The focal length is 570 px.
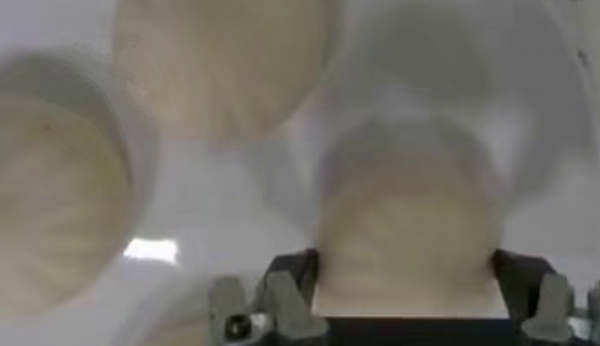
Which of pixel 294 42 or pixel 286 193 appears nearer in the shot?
pixel 294 42

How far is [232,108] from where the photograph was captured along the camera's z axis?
227mm

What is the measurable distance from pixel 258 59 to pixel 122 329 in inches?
4.96

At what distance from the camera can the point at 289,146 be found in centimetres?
24.2

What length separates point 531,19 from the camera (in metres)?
0.23

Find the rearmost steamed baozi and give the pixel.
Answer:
(406, 233)

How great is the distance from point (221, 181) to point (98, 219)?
0.159ft

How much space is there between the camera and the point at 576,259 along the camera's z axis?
0.25 metres

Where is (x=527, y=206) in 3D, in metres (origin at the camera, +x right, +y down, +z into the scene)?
(0.102, 0.015, 0.245)

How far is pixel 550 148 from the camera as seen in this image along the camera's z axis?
241mm

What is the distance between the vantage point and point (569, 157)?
0.792 ft

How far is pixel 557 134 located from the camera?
240 millimetres

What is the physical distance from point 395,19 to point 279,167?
79 mm

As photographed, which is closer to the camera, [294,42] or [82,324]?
[294,42]

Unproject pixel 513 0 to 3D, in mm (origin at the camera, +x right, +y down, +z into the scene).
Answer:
(91, -73, 227)

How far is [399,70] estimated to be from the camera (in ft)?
0.77

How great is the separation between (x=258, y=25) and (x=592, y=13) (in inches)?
6.04
